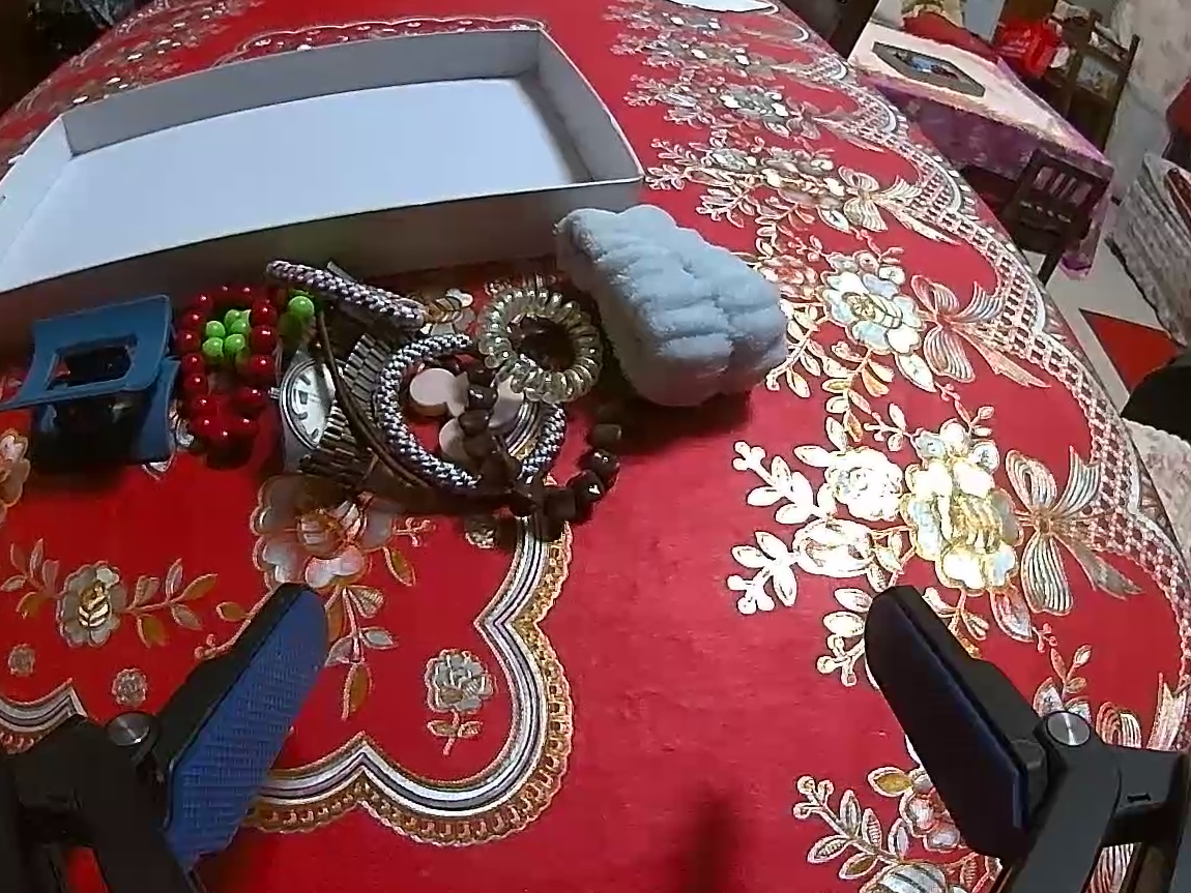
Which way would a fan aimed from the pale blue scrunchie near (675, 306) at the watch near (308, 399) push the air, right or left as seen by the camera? left
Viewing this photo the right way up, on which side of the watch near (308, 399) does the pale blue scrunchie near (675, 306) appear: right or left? right
